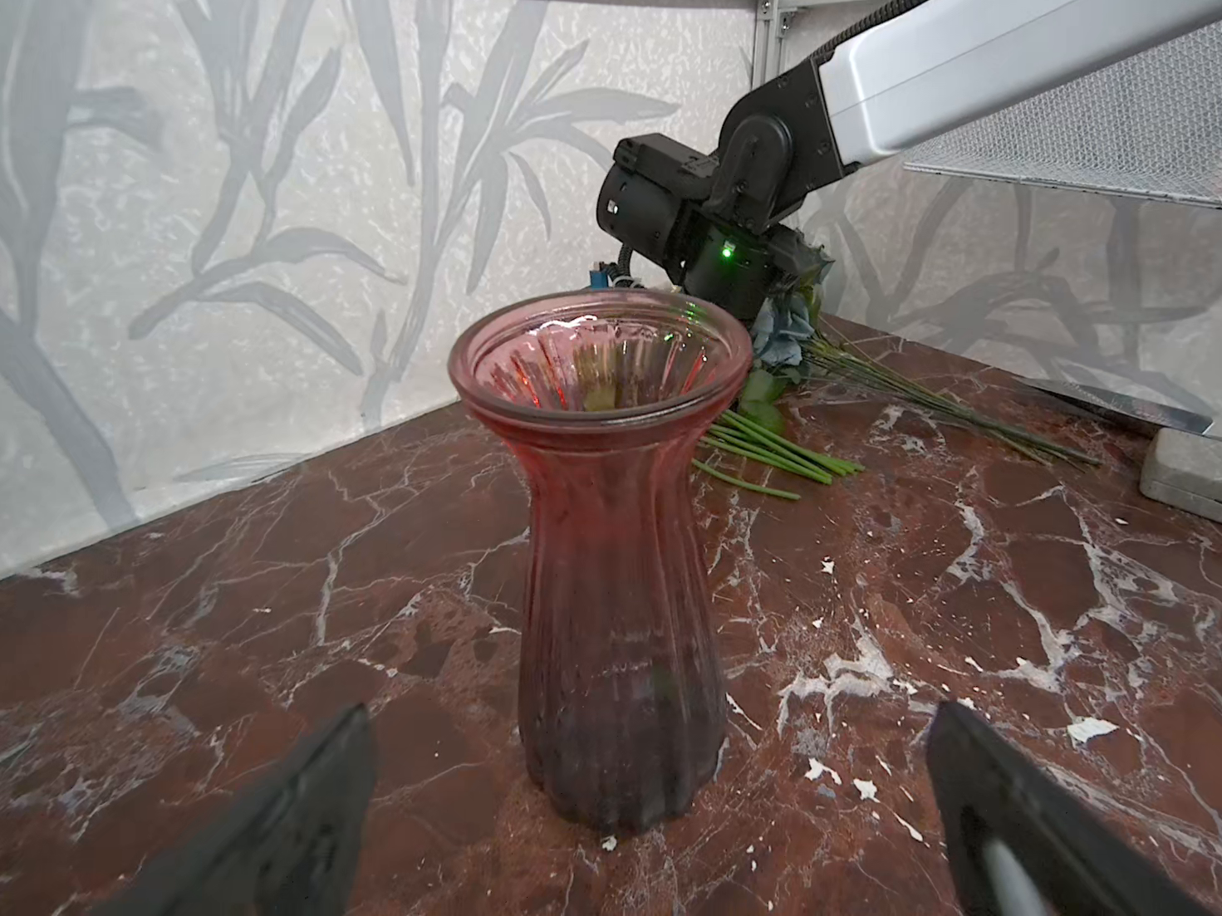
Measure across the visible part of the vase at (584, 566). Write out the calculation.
Real size ~ 22.0 cm
Edges: (566, 816), (605, 291)
Size in pixels = sqrt((605 - 566)**2 + (816 - 291)**2) = 526 px
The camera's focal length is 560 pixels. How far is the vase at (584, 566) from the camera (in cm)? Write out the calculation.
Depth = focal length * real size / size in pixels = 560 * 22.0 / 526 = 23.4 cm
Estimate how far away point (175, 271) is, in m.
0.439
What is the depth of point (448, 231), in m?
0.579
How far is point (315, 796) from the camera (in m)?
0.078
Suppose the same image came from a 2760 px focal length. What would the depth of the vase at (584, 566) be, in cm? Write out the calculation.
Depth = focal length * real size / size in pixels = 2760 * 22.0 / 526 = 115.4 cm
